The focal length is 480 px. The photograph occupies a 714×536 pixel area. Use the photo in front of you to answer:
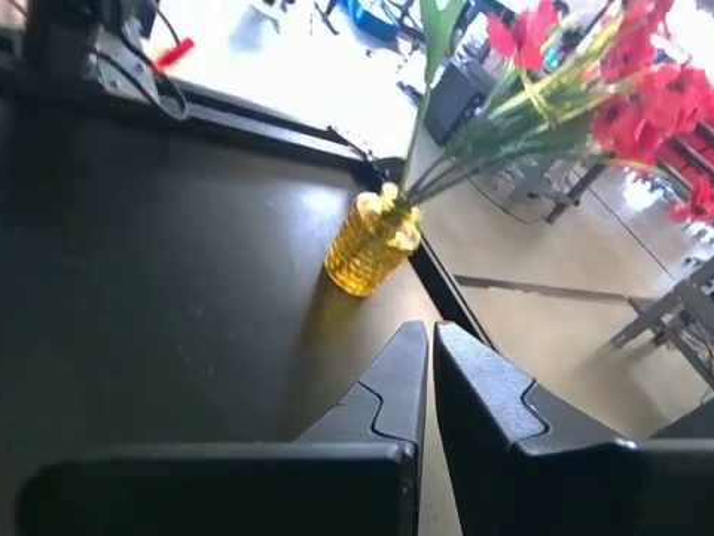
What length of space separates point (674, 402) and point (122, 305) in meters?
3.005

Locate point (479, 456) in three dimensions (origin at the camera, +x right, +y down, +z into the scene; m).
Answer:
(0.019, 0.028, 0.072)

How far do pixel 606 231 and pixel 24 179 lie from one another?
14.954 ft

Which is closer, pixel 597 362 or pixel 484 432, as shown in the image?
pixel 484 432

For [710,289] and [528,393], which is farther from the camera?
[710,289]

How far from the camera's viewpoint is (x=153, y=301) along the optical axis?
14.05 inches

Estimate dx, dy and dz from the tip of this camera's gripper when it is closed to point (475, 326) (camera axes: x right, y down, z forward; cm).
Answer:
(10.9, 4.5, 40.3)

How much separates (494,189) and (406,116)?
0.822m

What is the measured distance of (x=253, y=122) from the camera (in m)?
0.579

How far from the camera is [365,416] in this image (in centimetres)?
6.4

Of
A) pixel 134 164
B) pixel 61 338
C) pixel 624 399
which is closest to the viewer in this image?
pixel 61 338

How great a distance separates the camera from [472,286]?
91.46 inches

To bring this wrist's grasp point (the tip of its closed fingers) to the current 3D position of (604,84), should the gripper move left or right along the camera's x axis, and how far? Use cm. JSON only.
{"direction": "right", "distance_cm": 12.7}

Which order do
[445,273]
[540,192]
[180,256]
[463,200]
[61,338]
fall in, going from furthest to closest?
[540,192] > [463,200] > [445,273] > [180,256] > [61,338]

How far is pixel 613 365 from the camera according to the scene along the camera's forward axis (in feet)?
8.173

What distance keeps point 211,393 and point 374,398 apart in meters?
0.284

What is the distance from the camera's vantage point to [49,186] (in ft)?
1.256

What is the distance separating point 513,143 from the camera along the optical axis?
0.338 metres

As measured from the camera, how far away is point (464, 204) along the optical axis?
9.810 ft

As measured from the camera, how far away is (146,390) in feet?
1.010

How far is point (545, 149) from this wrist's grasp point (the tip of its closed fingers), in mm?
260

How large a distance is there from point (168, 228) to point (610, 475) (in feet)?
1.377

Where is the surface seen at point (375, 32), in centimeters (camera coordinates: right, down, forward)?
(18.1, -218.3, 443.3)

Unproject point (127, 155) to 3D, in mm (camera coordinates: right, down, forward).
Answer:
(-209, -103, 455)

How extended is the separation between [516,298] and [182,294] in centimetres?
231.1

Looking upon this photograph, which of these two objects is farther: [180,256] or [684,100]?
[180,256]

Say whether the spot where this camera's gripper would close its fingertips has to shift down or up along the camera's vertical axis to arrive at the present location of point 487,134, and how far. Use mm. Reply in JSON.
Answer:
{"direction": "up", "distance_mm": 116}
